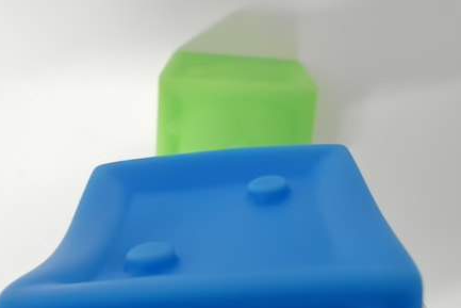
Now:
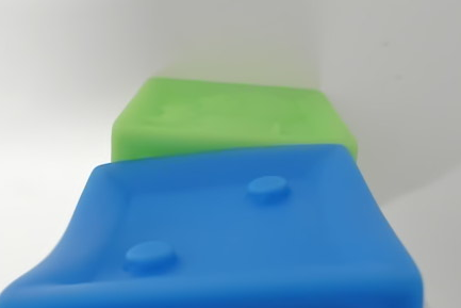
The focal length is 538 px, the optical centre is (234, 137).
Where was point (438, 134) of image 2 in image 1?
[384, 94]
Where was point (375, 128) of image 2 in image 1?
[338, 89]
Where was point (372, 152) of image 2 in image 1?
[336, 107]
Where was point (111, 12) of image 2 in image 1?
[148, 4]
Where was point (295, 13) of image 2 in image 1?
[280, 5]
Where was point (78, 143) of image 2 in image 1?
[122, 100]
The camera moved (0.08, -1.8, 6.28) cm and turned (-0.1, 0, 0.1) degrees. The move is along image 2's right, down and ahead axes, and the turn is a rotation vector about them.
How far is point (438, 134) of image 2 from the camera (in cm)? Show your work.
Same point in image 1: (384, 94)
Lens distortion: small
Corrected for the turn = (384, 94) rotated by (0.1, 0, -0.1) degrees = (384, 93)
Shift in x = 384 - 438 = -54 px
Pixels from centre = 384 - 234 = 150 px
Depth = (focal length * move right - pixels from centre * move ahead) / shift = (538 * 0.08 - 150 * 6.28) / (-54) = (43.04 - 942) / (-54) = -898.96 / (-54) = 16.6 cm
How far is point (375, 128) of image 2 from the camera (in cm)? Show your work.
Same point in image 1: (338, 89)
Lens distortion: small
Corrected for the turn = (338, 89) rotated by (0.1, 0, -0.1) degrees = (338, 88)
Shift in y = 88 - 128 = -40 px
Pixels from centre = 88 - 137 = -49 px
Depth = (focal length * move down - pixels from centre * move ahead) / shift = (538 * (-1.8) - (-49) * 6.28) / (-40) = (-968.4 - (-307.72)) / (-40) = -660.68 / (-40) = 16.5 cm
